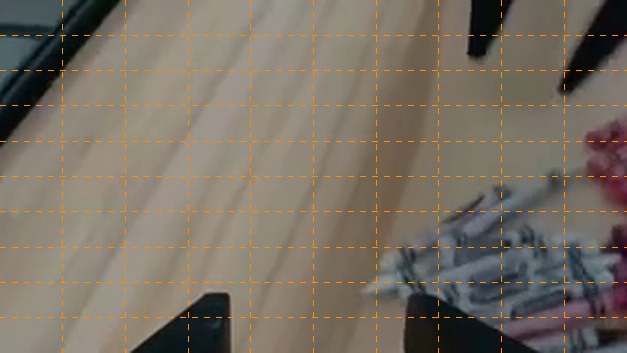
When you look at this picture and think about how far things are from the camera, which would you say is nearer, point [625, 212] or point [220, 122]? point [625, 212]
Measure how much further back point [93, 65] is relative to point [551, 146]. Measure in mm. 115
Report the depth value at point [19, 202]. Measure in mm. 388
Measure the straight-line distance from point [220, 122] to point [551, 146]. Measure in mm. 194
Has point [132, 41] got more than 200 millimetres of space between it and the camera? Yep
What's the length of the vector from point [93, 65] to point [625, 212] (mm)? 363
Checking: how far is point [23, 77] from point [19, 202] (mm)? 110
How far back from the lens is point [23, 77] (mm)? 453
